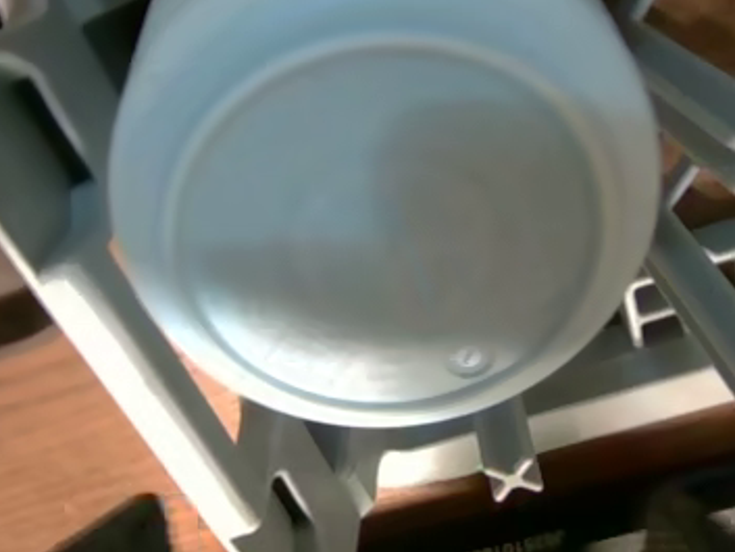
* **distance camera to the dishwasher rack at pixel x=3, y=159:** 11 centimetres.
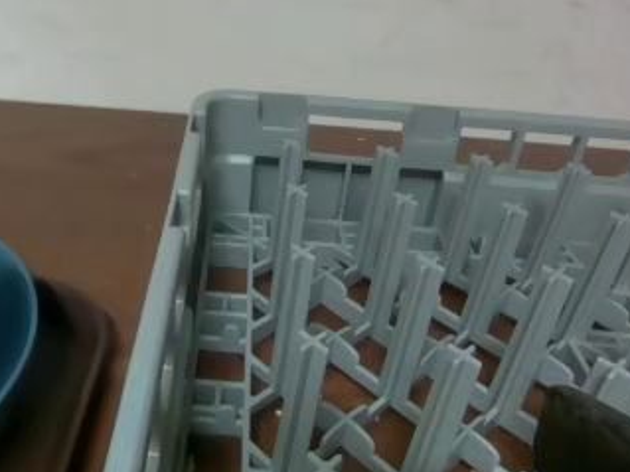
* **distance camera to pixel x=56, y=111:** 57 centimetres.
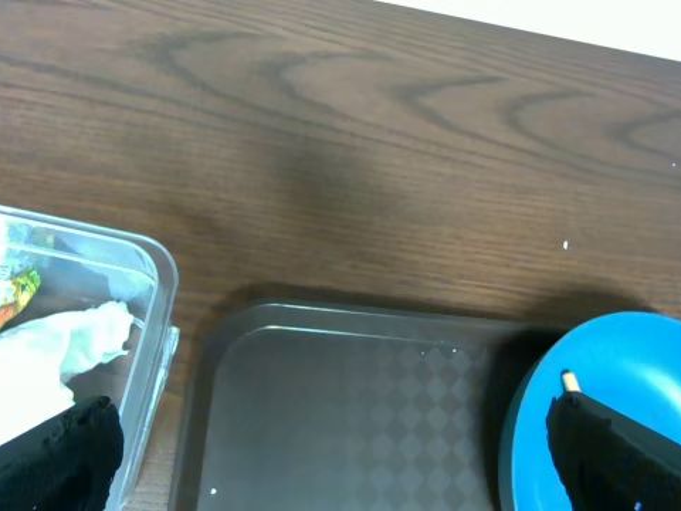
* **distance camera to the tissue at pixel x=16, y=376:** 22 centimetres.
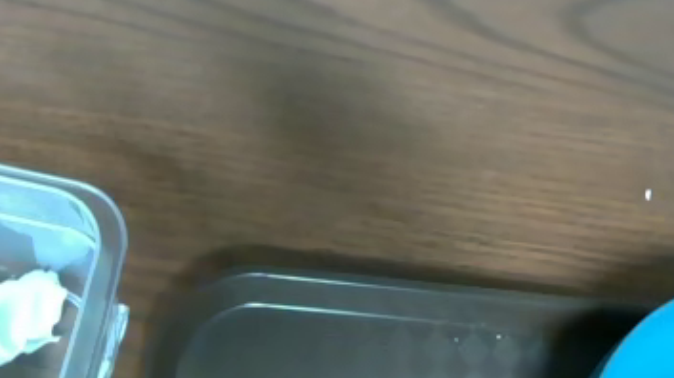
* **distance camera to the tub at pixel x=100, y=230:** 19 centimetres.
